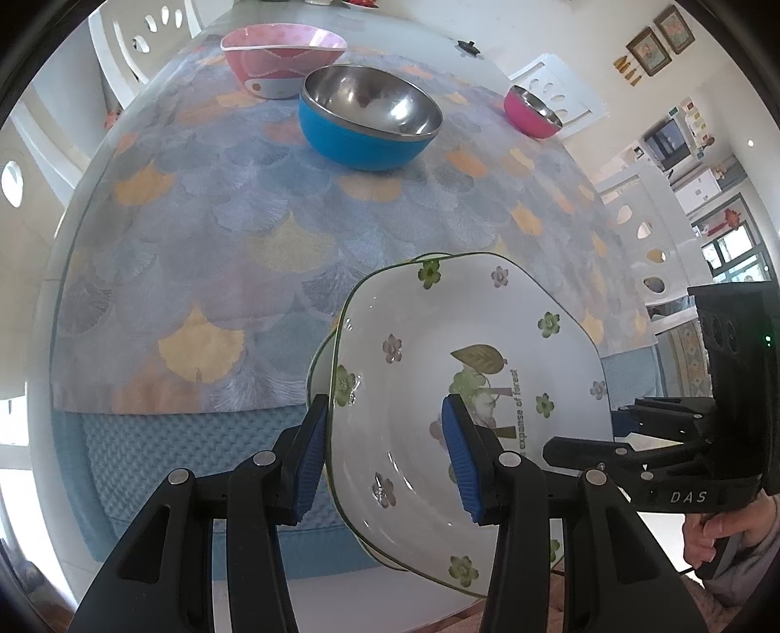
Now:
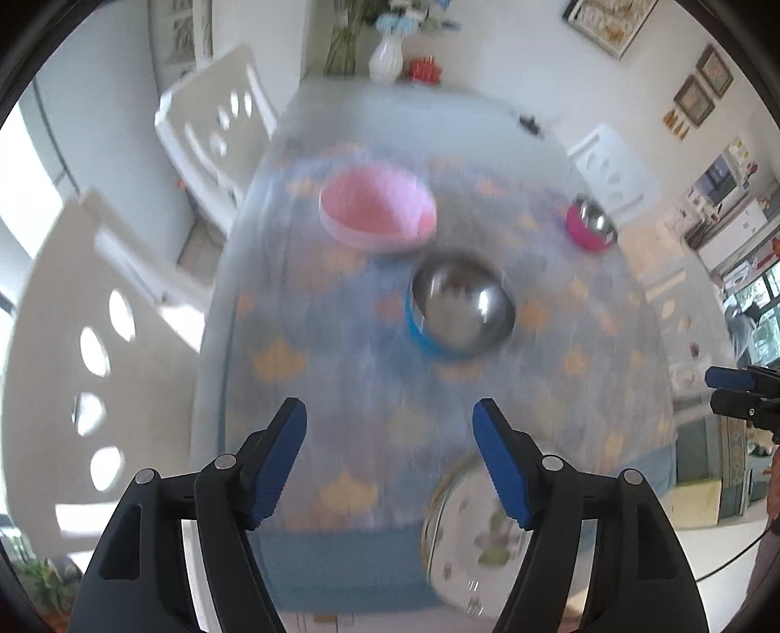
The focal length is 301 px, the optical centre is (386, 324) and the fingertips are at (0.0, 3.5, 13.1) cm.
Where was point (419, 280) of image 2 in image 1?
[315, 75]
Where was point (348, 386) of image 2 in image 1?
[217, 199]
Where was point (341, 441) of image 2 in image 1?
[197, 268]
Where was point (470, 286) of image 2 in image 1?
[384, 92]
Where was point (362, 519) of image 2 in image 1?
[219, 390]
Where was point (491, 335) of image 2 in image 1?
[411, 134]
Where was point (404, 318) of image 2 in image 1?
[302, 137]
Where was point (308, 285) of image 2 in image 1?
[195, 120]
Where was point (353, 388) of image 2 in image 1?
[223, 201]
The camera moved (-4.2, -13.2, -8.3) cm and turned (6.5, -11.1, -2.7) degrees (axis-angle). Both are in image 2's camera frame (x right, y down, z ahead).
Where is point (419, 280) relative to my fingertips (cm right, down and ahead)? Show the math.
Match in image 1: (315, 75)
Lens distortion: too large to triangulate
Estimated depth ≈ 28.9 cm
Right of the camera = (x - centre x) × depth / focal length = (419 - 386) × 28.9 / 301 = 3.2 cm
Down from the camera = (y - centre y) × depth / focal length = (280 - 324) × 28.9 / 301 = -4.2 cm
Offset = (right, down, depth) - fingertips = (3.2, -4.2, 28.9) - (0.0, 3.5, 13.1) = (3.2, -7.7, 15.8) cm
If I closed now, would that point be between the fingertips? no
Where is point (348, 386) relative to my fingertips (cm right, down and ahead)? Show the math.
Match in image 1: (217, 199)
Lens distortion: too large to triangulate
Estimated depth ≈ 28.6 cm
Right of the camera ≈ -3.8 cm
Down from the camera ≈ 6.0 cm
Offset = (right, down, depth) - fingertips = (-3.8, 6.0, 28.6) - (0.0, 3.5, 13.1) = (-3.8, 2.5, 15.5) cm
If I closed now, would that point be between the fingertips? no
